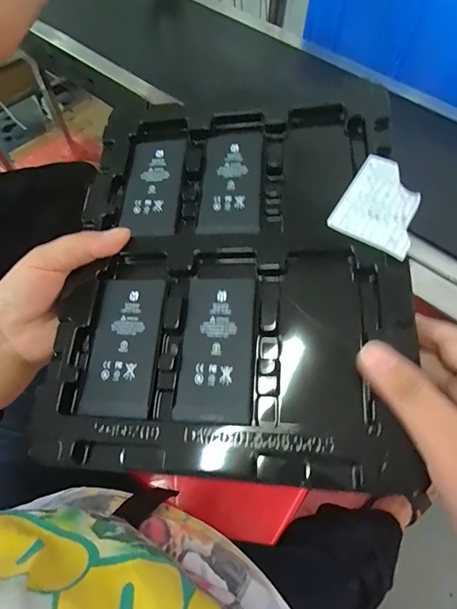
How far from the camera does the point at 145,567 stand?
8.80 inches

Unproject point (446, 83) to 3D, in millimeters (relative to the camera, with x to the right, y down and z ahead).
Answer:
(367, -372, 642)

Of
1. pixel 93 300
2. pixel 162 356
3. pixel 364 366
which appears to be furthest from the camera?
pixel 93 300

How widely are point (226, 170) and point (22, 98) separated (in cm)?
194.4

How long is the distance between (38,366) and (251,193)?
187 mm

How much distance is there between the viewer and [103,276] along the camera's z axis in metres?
0.258

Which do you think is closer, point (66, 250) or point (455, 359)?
point (455, 359)

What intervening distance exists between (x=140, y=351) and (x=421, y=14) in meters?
0.710

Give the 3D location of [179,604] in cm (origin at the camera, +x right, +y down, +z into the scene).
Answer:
(-2.5, 15.6, 19.9)

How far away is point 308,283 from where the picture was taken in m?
0.236

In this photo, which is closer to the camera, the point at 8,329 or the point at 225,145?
the point at 8,329

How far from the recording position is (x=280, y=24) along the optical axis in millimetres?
903

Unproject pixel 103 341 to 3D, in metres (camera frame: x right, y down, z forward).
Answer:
(-0.079, 0.023, 0.240)

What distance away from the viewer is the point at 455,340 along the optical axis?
0.204 m

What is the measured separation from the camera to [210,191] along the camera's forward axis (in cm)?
27.2

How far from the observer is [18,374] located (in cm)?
25.3

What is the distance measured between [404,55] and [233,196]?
1.935ft

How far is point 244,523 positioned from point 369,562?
8.79 inches

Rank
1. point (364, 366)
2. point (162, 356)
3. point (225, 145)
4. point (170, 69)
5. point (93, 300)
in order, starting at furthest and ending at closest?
point (170, 69) → point (225, 145) → point (93, 300) → point (162, 356) → point (364, 366)

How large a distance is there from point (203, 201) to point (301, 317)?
109mm

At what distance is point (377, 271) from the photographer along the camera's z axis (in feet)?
0.747

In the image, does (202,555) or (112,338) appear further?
(202,555)

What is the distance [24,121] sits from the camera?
174.4 cm
